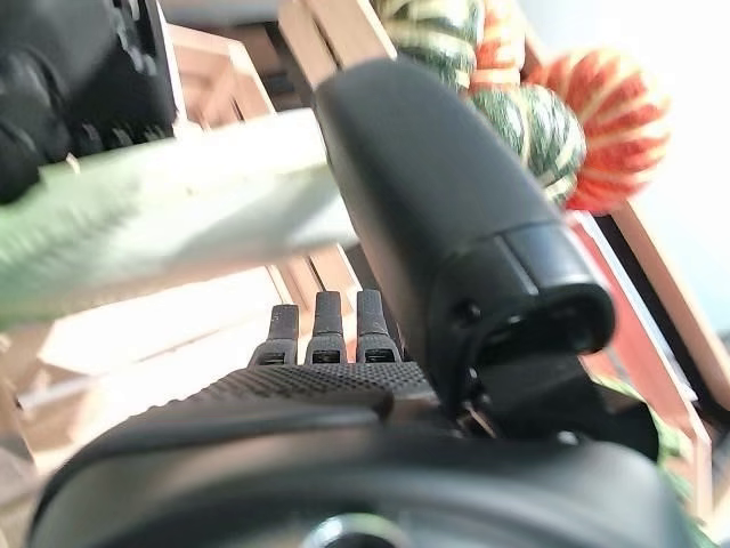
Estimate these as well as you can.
<question>Guess how far pixel x=56, y=99 is from the lens. A rough figure will do.</question>
<answer>6 in</answer>
<question>Guess how far pixel x=384, y=45 is from the lens. A rough figure will do.</question>
<answer>16 in</answer>
<question>Guess how far pixel x=95, y=70 is from the lens. A rough figure will do.</question>
<answer>6 in</answer>
<question>Guess how far pixel x=75, y=91 is from the lens. A rough figure will do.</question>
<answer>6 in</answer>
<question>Guess how far pixel x=461, y=70 is from the lens. A rough figure will do.</question>
<answer>16 in</answer>
<question>Guess how far pixel x=188, y=99 is from the lens. A rough figure will do.</question>
<answer>21 in</answer>
<question>Kindly provide the distance between pixel x=188, y=99 and pixel x=75, y=91. A rough figure will do.</question>
<answer>17 in</answer>
